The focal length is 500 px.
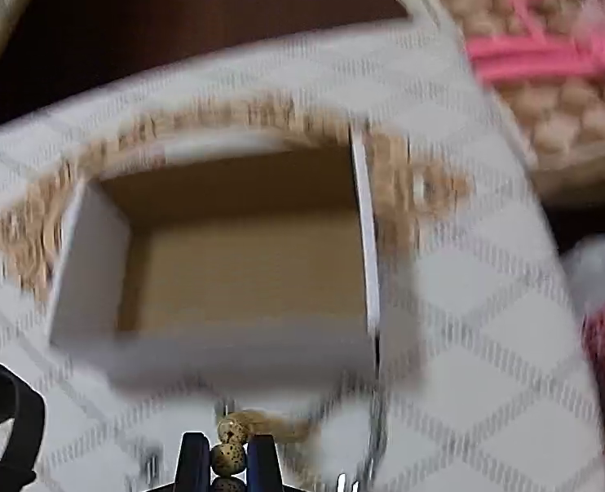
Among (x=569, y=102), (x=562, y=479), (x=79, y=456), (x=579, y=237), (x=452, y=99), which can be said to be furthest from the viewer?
(x=579, y=237)

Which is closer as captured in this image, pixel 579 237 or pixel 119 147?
pixel 119 147

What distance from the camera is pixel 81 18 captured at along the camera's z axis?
1.458 metres

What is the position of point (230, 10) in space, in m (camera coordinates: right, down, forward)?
(-0.176, -0.662, 1.286)

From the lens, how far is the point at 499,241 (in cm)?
31.4

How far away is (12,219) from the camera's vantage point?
40.5cm

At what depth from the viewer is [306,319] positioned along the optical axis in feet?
1.003

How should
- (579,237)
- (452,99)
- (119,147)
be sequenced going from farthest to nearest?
(579,237) → (119,147) → (452,99)

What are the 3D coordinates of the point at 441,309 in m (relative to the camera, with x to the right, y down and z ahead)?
(0.085, 0.037, 0.298)

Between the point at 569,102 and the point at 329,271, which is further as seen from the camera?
the point at 569,102

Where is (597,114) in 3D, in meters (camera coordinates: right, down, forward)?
(0.434, -0.204, 0.630)

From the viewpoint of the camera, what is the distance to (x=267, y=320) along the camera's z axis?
1.017 feet

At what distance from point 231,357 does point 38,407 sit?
125 mm

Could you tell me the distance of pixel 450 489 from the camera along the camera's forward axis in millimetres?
243

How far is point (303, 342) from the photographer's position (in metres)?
0.246

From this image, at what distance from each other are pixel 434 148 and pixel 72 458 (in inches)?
13.15

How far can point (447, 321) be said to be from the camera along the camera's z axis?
294 millimetres

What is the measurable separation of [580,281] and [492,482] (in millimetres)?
501

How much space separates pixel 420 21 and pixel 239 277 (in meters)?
0.667

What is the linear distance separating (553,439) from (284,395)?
6.38 inches

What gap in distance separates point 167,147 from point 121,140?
5.2 centimetres

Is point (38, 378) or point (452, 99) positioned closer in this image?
point (38, 378)

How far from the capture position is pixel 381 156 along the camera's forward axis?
1.197 feet
